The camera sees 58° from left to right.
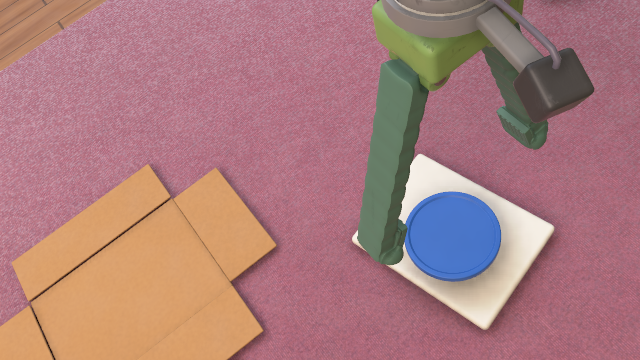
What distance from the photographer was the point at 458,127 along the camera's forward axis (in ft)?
2.403

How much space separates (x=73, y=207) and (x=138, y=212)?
0.354 feet

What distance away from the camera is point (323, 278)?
26.51 inches

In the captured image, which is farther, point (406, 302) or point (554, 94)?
point (406, 302)

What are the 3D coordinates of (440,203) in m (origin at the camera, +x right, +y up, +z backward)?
(0.131, -0.026, -0.634)

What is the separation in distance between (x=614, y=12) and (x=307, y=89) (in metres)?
0.419

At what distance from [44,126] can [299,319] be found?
52.1 cm

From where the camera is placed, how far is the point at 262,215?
0.732 metres

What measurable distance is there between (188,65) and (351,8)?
262mm

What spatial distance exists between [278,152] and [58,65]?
44.0cm

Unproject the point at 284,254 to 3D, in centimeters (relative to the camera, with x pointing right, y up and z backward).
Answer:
(-4.3, -8.9, -69.9)

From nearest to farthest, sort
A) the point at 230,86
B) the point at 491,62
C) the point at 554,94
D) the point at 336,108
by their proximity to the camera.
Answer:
the point at 554,94 → the point at 491,62 → the point at 336,108 → the point at 230,86

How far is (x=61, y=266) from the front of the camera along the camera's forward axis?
2.464 ft

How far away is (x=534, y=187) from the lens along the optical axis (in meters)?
0.672

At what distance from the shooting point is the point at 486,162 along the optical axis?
2.298 ft

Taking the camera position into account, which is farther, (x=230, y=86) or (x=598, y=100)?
(x=230, y=86)

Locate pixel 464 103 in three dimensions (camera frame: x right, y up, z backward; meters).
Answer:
(0.186, 0.098, -0.748)

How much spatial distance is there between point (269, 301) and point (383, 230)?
0.277 meters

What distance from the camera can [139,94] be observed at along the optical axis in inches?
34.67

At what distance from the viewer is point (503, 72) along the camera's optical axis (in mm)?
402

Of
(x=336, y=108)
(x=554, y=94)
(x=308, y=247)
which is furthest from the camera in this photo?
(x=336, y=108)

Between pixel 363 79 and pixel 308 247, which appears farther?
pixel 363 79

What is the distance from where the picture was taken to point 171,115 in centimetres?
84.6
